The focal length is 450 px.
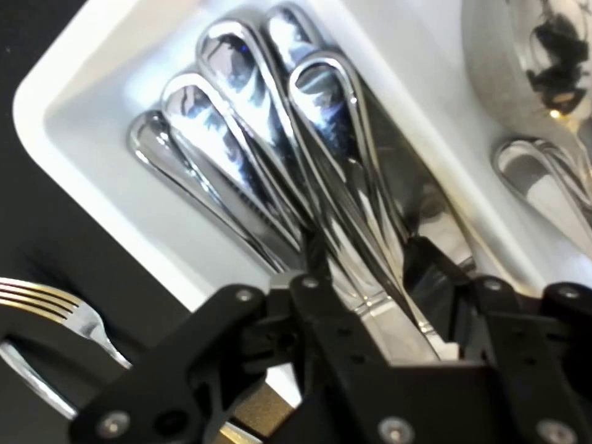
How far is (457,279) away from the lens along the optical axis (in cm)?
13.0

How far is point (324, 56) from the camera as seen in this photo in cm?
14.2

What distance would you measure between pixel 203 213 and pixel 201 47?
60 mm

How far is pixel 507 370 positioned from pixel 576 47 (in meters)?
0.098

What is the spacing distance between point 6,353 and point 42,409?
5.3cm

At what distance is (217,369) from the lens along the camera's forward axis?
0.099m

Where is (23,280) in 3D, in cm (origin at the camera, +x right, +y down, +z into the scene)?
(-14.4, 3.1, 23.6)

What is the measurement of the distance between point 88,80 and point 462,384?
0.131m

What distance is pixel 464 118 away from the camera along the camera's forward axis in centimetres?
14.7

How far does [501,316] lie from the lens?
10.4 cm

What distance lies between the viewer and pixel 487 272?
0.558 ft

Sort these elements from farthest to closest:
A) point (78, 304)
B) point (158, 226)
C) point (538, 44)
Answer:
point (78, 304), point (158, 226), point (538, 44)

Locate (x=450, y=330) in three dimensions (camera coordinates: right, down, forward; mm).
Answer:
(44, 31, 129)

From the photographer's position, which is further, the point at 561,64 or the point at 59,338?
the point at 59,338

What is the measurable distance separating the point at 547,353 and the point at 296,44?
10.9 centimetres

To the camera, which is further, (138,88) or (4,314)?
(4,314)

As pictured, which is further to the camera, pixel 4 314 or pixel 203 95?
pixel 4 314

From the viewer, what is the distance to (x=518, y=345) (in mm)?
94

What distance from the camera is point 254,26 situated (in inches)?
5.66

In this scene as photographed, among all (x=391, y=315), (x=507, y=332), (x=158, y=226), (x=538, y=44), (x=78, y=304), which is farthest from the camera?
(x=78, y=304)

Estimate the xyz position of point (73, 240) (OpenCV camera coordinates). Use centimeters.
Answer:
(-10.9, 0.9, 21.9)

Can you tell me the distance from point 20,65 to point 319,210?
0.438 feet

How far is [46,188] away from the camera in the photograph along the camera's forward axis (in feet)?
0.678
